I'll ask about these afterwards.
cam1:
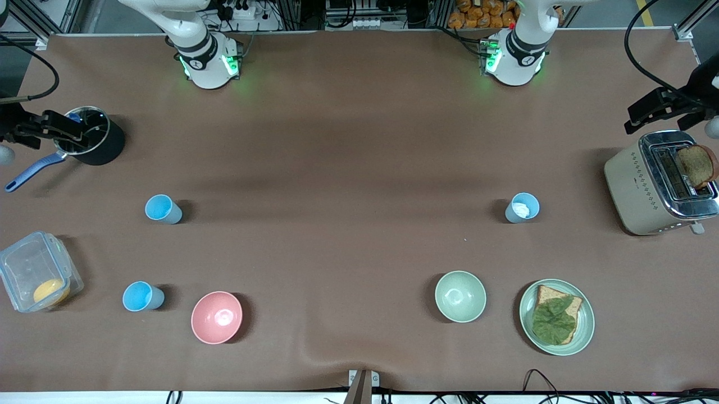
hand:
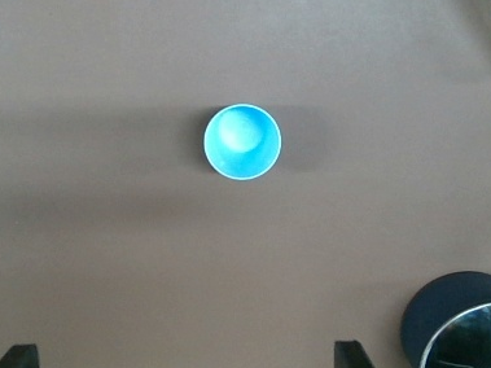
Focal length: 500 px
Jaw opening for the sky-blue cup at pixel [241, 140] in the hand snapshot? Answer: A gripper closing on the sky-blue cup at pixel [241, 140] in the hand snapshot needs an opening of about 84 mm.
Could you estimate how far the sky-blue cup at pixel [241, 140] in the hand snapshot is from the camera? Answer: As far as I can tell, the sky-blue cup at pixel [241, 140] in the hand snapshot is 572 mm from the camera.
